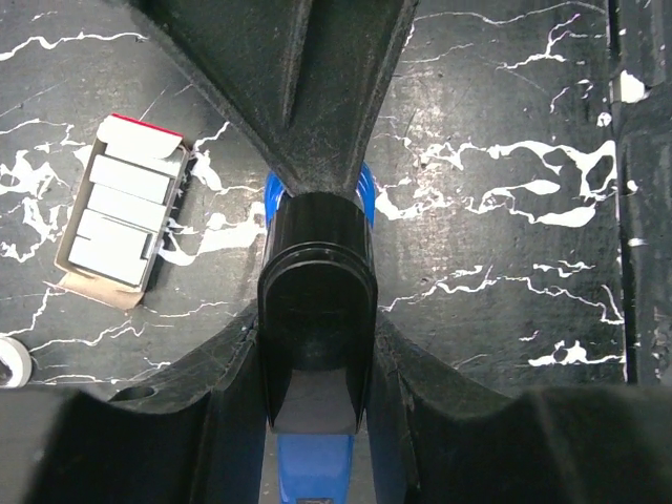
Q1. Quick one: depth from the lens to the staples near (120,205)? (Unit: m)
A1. Maybe 0.199 m.

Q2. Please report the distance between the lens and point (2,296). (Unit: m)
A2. 0.206 m from the camera.

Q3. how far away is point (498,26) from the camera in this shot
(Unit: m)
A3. It's roughly 0.211 m from the lens.

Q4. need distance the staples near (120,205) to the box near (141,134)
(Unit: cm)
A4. My estimate is 3.3 cm.

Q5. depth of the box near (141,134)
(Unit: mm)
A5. It's roughly 193 mm from the lens.

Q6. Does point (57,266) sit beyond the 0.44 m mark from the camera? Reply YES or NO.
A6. NO

